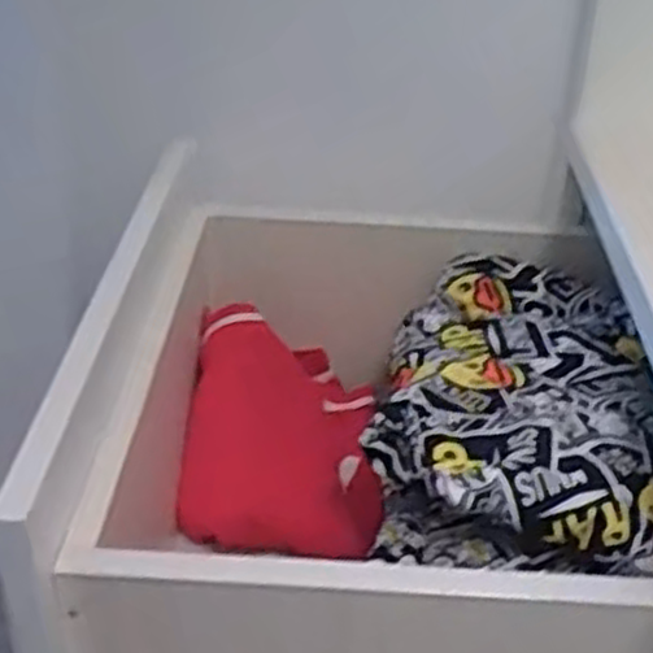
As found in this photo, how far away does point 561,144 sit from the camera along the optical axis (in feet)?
2.85

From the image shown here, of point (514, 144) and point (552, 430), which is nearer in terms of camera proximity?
point (552, 430)

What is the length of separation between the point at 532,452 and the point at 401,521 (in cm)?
12.9

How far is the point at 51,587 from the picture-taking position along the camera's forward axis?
534mm

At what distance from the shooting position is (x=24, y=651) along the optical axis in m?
0.57

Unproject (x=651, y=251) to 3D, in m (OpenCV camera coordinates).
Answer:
(0.305, -0.071, 0.884)

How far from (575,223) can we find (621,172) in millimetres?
72

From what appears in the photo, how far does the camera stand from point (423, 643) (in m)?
0.55

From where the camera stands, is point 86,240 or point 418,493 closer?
point 418,493

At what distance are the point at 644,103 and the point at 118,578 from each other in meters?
0.60

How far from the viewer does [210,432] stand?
870 millimetres

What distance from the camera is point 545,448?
1.975 ft

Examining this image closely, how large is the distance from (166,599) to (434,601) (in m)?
0.15

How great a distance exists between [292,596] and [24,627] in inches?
6.25

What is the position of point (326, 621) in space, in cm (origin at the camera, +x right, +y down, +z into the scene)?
(0.0, 16.7, 54.5)

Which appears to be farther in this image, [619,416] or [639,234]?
[639,234]

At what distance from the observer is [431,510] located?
0.68m

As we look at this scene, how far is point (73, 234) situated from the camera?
0.90 m

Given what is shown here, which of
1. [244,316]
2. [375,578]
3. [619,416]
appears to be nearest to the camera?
[375,578]

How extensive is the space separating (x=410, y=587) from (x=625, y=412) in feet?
0.73

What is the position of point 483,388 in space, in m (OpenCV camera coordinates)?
(0.111, 0.044, 0.673)

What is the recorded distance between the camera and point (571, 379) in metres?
0.70

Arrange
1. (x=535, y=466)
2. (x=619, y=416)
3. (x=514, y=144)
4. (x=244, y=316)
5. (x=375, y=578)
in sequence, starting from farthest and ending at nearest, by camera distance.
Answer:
1. (x=514, y=144)
2. (x=244, y=316)
3. (x=619, y=416)
4. (x=535, y=466)
5. (x=375, y=578)
